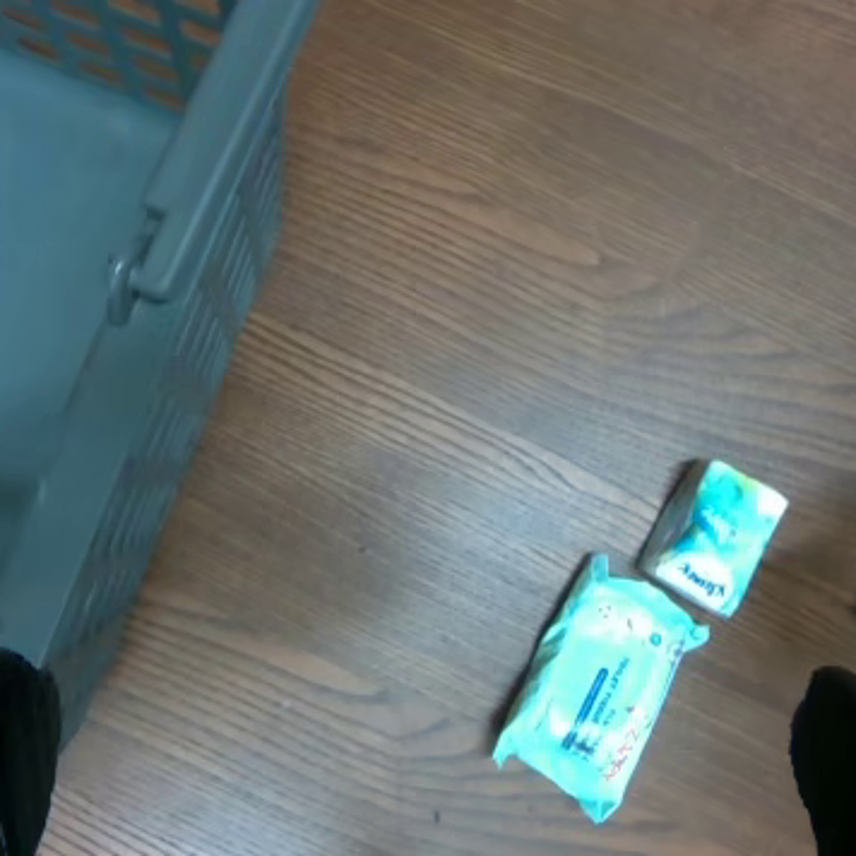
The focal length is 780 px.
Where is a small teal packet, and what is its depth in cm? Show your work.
Pixel: (621, 635)
Opposite edges: (551, 779), (652, 585)
Span in pixels = sqrt((652 - 551)**2 + (779 - 585)**2) = 219 px
Actual span ~ 11.8 cm
Depth = focal length * actual span / span in pixels = 780 * 11.8 / 219 = 42.0 cm
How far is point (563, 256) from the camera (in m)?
0.467
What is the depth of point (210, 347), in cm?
34.6
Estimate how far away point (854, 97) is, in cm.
49.2
